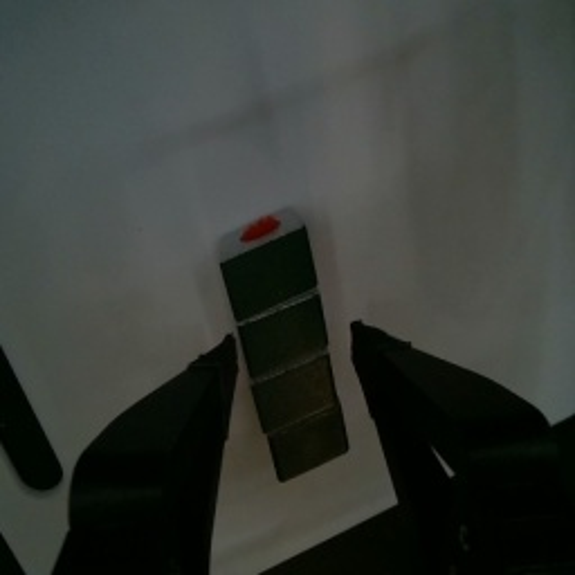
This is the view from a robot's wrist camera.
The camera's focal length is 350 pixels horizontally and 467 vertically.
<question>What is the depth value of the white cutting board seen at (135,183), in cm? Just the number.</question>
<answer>15</answer>
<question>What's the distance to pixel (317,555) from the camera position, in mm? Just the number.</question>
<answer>208</answer>
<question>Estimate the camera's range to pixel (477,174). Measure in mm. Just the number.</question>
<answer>157</answer>
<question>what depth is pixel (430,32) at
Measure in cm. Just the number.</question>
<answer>14</answer>
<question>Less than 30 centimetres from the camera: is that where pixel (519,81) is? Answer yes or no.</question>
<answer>yes</answer>
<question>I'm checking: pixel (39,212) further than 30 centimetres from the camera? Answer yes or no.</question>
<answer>no</answer>
